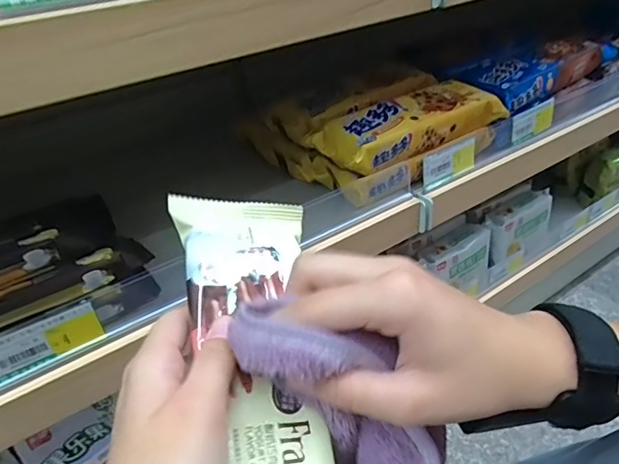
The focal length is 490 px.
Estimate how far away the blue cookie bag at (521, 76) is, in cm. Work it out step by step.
Edges: (447, 74), (617, 51)
True span ≈ 22.6 cm
Span in the image = √((617 - 447)² + (74 - 51)²) = 172 px
Depth = focal length × true span / span in the image = 490 × 22.6 / 172 = 64.4 cm
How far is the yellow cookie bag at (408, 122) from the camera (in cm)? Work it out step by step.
Edges: (327, 157), (490, 93)
True span ≈ 19.3 cm
Span in the image = √((490 - 327)² + (157 - 93)²) = 175 px
Depth = focal length × true span / span in the image = 490 × 19.3 / 175 = 54.0 cm
